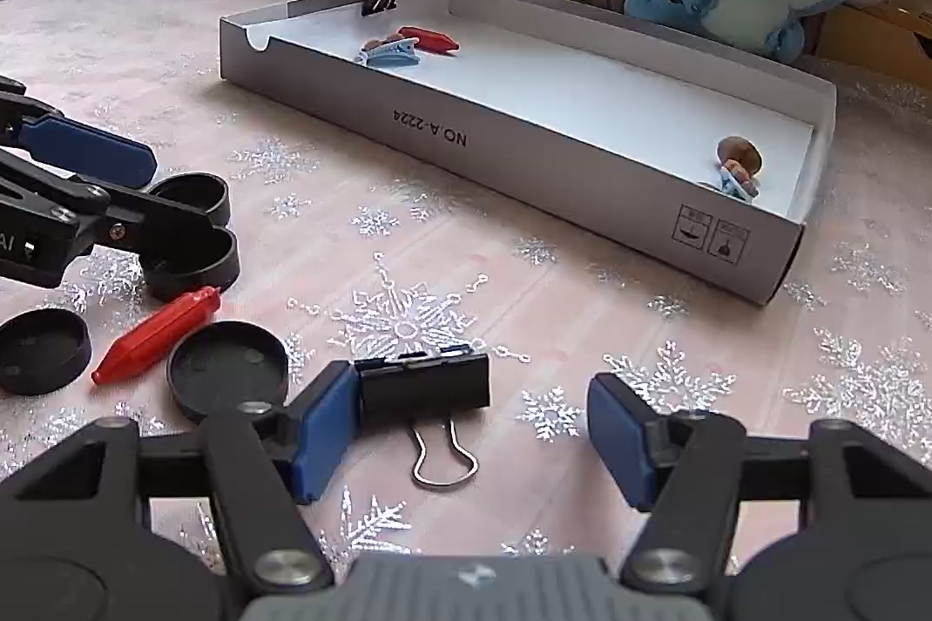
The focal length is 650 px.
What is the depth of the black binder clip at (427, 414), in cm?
16.2
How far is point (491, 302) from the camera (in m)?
0.21
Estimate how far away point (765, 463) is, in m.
0.08
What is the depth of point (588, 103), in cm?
35.8
